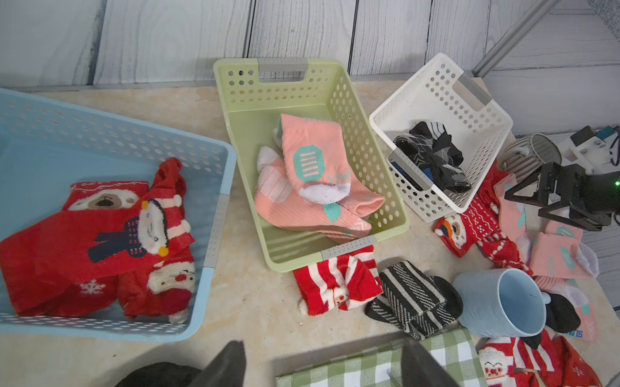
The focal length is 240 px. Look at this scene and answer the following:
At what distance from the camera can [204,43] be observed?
40.0 cm

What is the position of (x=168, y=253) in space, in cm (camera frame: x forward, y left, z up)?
(27.9, 16.5, -6.7)

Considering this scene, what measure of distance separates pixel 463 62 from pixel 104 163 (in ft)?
2.706

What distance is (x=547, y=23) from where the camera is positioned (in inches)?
22.18

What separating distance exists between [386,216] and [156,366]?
34.0cm

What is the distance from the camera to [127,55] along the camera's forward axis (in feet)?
1.238

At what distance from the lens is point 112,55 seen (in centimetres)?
37.1

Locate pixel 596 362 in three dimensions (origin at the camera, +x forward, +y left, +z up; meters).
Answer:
(0.417, -0.557, -0.306)

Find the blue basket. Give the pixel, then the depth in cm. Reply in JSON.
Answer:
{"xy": [223, 195], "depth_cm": 27.6}

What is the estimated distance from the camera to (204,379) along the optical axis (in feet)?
0.222

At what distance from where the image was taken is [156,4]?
0.342 meters

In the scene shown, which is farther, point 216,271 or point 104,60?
point 104,60

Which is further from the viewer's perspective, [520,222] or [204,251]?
[520,222]

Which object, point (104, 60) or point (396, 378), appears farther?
point (104, 60)

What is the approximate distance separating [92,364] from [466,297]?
0.502 metres

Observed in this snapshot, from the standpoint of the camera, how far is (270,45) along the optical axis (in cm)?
44.0

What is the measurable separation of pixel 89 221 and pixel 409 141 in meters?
0.459

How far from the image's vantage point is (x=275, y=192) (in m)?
0.355
